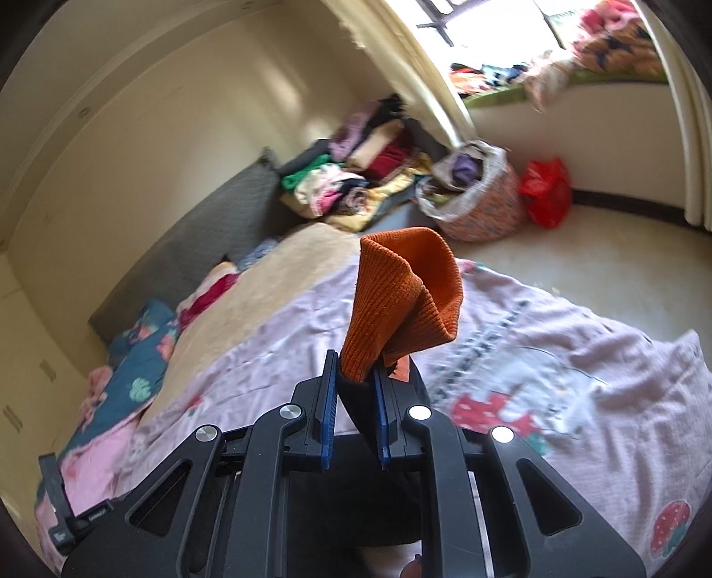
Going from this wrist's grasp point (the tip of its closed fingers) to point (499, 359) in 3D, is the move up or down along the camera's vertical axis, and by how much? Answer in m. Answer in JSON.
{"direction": "down", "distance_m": 0.041}

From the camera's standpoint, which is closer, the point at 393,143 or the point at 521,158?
the point at 521,158

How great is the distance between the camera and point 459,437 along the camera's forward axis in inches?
2.47

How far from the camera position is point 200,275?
180.4 centimetres

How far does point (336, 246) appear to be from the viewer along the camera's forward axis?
3.178 ft

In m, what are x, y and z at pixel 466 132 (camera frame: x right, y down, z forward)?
(0.657, -0.936, 1.305)

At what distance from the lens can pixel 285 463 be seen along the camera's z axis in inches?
2.38

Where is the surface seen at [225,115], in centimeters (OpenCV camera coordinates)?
(-107.3, -147.9, 175.1)

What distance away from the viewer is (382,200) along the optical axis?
1510mm

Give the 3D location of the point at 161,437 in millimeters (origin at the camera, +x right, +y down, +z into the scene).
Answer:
(-534, 405, 538)

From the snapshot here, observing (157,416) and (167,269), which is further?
(167,269)

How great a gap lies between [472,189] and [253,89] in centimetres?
200.0

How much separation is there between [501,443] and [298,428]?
57 mm

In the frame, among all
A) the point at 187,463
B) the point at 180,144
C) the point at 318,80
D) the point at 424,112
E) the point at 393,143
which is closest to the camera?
the point at 187,463

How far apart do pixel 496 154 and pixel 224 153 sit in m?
1.98

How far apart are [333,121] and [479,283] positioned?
227.8cm

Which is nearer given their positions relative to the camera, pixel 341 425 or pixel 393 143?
pixel 341 425

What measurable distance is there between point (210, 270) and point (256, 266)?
517 millimetres

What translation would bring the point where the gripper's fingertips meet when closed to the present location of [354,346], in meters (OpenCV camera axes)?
(-0.001, -0.016, -0.029)

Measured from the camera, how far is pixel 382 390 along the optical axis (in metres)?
0.09

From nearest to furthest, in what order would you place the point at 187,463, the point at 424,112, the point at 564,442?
1. the point at 187,463
2. the point at 564,442
3. the point at 424,112

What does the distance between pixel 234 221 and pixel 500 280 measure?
189.1 cm

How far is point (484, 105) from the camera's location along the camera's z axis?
3.730 feet

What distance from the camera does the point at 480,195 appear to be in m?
1.13

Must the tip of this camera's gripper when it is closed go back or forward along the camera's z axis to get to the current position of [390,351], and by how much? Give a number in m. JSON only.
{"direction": "back", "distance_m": 0.024}

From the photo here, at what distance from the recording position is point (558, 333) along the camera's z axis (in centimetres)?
24.0

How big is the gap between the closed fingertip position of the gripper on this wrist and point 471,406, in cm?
19.5
